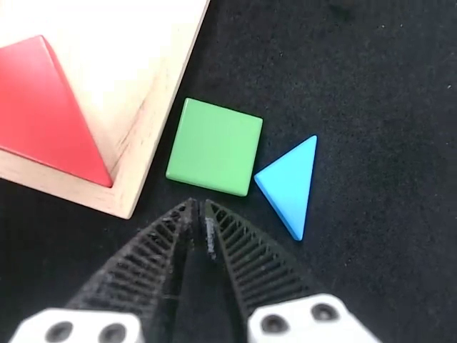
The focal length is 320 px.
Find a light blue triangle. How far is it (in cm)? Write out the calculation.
Position in the image: (289, 186)
Endpoints: (255, 180), (310, 188)
Apparent size = √((310 − 255)² + (188 − 180)²) = 56 px
True size ≈ 2.5 cm
Distance from the camera = focal length × true size ÷ apparent size = 320 × 2.5 ÷ 56 = 14.3 cm
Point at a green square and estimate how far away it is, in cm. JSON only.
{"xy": [214, 146], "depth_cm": 14.4}
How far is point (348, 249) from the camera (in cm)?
15.7
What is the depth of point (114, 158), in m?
0.144
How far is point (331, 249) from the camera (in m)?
0.156
